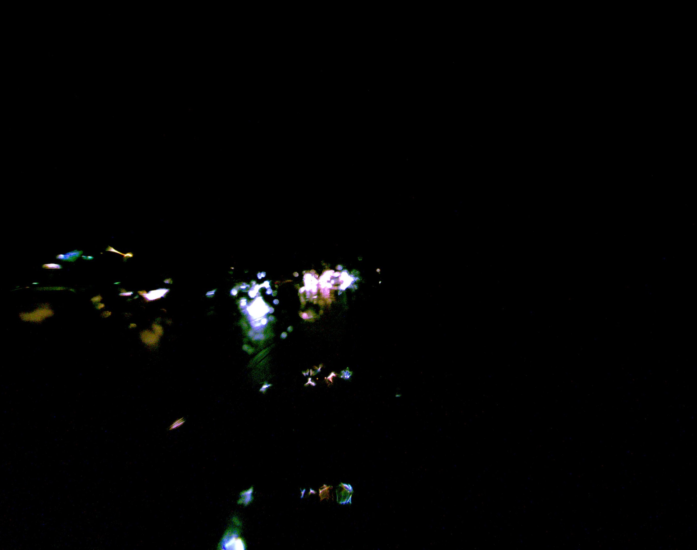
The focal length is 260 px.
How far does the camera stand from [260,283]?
21.0 m

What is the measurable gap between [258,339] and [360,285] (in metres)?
34.3

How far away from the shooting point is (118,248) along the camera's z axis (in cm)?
4100

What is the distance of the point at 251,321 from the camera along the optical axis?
9129 millimetres

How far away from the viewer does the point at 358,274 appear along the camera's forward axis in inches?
1603

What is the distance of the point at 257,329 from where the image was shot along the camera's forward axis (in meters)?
7.72

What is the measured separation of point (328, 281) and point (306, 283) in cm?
1658

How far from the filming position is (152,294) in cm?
1058

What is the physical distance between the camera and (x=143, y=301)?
410 inches

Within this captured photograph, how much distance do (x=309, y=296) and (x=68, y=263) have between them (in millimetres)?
25212

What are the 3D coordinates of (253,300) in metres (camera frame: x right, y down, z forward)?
(-6.44, 1.75, 16.89)

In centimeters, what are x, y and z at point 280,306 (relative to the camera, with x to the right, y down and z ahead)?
(-395, 174, 1402)

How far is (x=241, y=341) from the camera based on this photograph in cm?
621

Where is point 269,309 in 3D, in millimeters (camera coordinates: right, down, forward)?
(-3914, 1662, 12123)

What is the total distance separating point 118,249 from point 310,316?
47.2m

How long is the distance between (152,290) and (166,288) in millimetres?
540

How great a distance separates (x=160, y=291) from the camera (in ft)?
34.9

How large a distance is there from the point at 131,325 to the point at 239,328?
5615 millimetres
